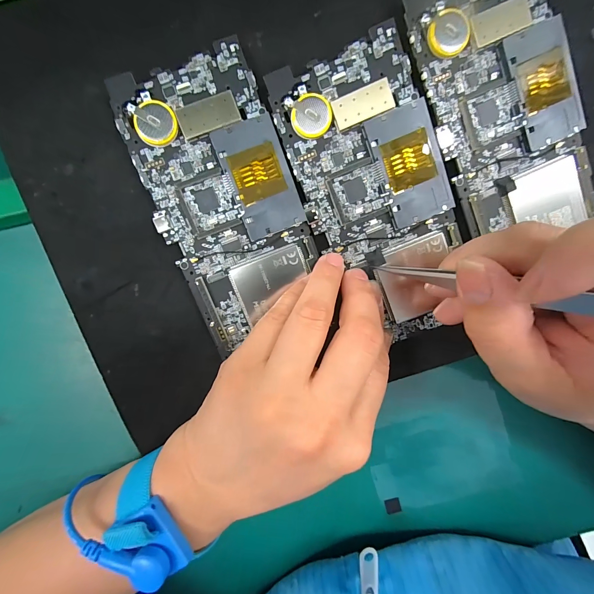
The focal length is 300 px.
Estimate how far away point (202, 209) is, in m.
0.157
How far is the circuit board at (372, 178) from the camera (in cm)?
16.2
